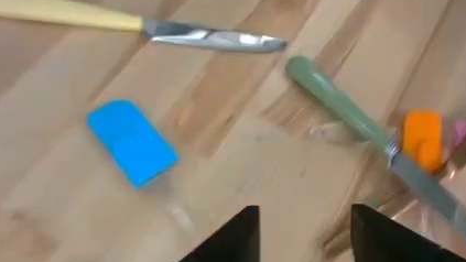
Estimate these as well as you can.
the blue spatula offset left or right of the jaws (m; use signs: + is right):
-0.10
TCP to the yellow-handled knife near (115, 17) along tool axis (m):
0.17
the yellow-handled knife near (115, 17) left or right of hand:
left
gripper tip distance to the green-handled knife near (401, 156) (m):
0.17
TCP vertical move in camera frame for the yellow-handled knife near (115, 17):
up
forward distance from the jaw tips along the gripper's axis to the blue spatula (m):
0.12
